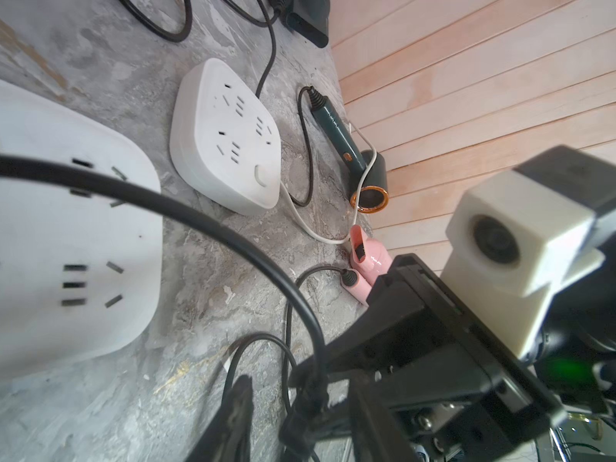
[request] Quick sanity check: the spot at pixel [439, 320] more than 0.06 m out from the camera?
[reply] Yes.
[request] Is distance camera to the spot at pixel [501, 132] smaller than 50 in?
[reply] Yes.
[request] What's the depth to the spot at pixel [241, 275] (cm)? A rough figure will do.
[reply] 22 cm.
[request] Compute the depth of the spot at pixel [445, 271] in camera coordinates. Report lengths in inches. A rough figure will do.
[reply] 6 in.
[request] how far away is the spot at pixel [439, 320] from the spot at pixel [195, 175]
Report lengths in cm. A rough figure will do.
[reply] 17 cm.
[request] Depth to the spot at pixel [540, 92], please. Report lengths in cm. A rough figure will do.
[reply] 53 cm.
